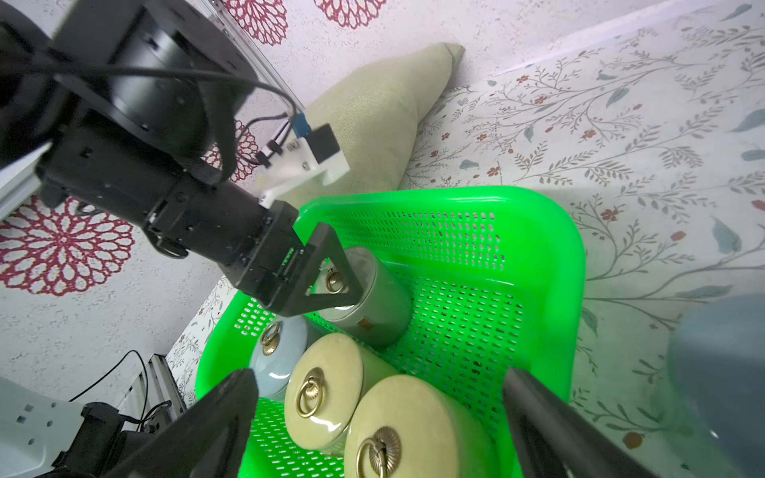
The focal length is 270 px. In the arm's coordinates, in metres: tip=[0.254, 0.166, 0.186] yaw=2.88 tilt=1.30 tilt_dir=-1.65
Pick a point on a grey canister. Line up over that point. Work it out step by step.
Grey canister: pixel (375, 321)
Where the gripper would land: (508, 457)
Gap right in the image ≈ -0.083 m
Gap up in the image ≈ 0.101 m
Image right, in the arm's axes = (cos(yaw), sin(yaw)) = (cos(2.88), sin(2.88)) = (-0.966, 0.259)
Image up, in the arm's axes = (-sin(yaw), cos(yaw)) = (-0.259, -0.966)
Move = gap right × image right + gap up × image up = -0.083 × (-0.966, 0.259) + 0.101 × (-0.259, -0.966) = (0.054, -0.119) m
New position = tip + move = (0.254, 0.166) + (0.054, -0.119) = (0.308, 0.047) m
Distance to move = √(0.054² + (-0.119)²) = 0.131 m
Lined up before the move (within 0.02 m)? 0.131 ≥ 0.02, so no
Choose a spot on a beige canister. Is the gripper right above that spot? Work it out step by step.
Beige canister: pixel (338, 369)
Where the gripper would land: (508, 457)
Gap right in the image ≈ -0.091 m
Gap up in the image ≈ 0.046 m
Image right, in the arm's axes = (cos(yaw), sin(yaw)) = (cos(2.88), sin(2.88)) = (-0.966, 0.259)
Image up, in the arm's axes = (-sin(yaw), cos(yaw)) = (-0.259, -0.966)
Move = gap right × image right + gap up × image up = -0.091 × (-0.966, 0.259) + 0.046 × (-0.259, -0.966) = (0.076, -0.068) m
New position = tip + move = (0.254, 0.166) + (0.076, -0.068) = (0.330, 0.098) m
Distance to move = √(0.076² + (-0.068)²) = 0.102 m
Lined up (within 0.02 m)? 0.102 ≥ 0.02, so no
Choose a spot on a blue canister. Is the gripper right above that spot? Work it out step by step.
Blue canister: pixel (291, 334)
Where the gripper would land: (508, 457)
Gap right in the image ≈ -0.160 m
Gap up in the image ≈ 0.091 m
Image right, in the arm's axes = (cos(yaw), sin(yaw)) = (cos(2.88), sin(2.88)) = (-0.966, 0.259)
Image up, in the arm's axes = (-sin(yaw), cos(yaw)) = (-0.259, -0.966)
Move = gap right × image right + gap up × image up = -0.160 × (-0.966, 0.259) + 0.091 × (-0.259, -0.966) = (0.131, -0.129) m
New position = tip + move = (0.254, 0.166) + (0.131, -0.129) = (0.385, 0.037) m
Distance to move = √(0.131² + (-0.129)²) = 0.184 m
Lined up (within 0.02 m)? 0.184 ≥ 0.02, so no
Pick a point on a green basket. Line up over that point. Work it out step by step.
Green basket: pixel (482, 249)
Where the gripper would land: (508, 457)
Gap right in the image ≈ 0.033 m (measured in the arm's xy plane; from this camera angle, the point appears left of the landing spot)
Gap up in the image ≈ 0.145 m
Image right, in the arm's axes = (cos(yaw), sin(yaw)) = (cos(2.88), sin(2.88)) = (-0.966, 0.259)
Image up, in the arm's axes = (-sin(yaw), cos(yaw)) = (-0.259, -0.966)
Move = gap right × image right + gap up × image up = 0.033 × (-0.966, 0.259) + 0.145 × (-0.259, -0.966) = (-0.069, -0.132) m
New position = tip + move = (0.254, 0.166) + (-0.069, -0.132) = (0.185, 0.034) m
Distance to move = √((-0.069)² + (-0.132)²) = 0.149 m
Lined up before the move (within 0.02 m)? 0.149 ≥ 0.02, so no
